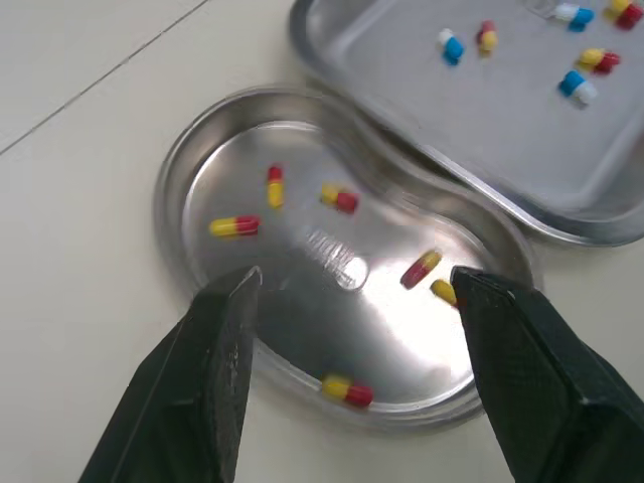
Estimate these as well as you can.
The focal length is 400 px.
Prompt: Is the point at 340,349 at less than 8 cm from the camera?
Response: No.

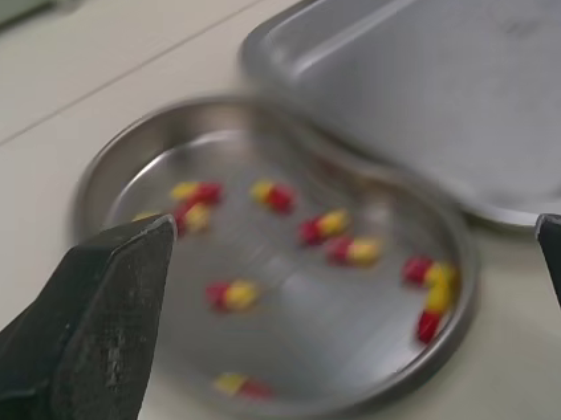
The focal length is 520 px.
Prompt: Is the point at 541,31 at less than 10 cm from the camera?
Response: No.

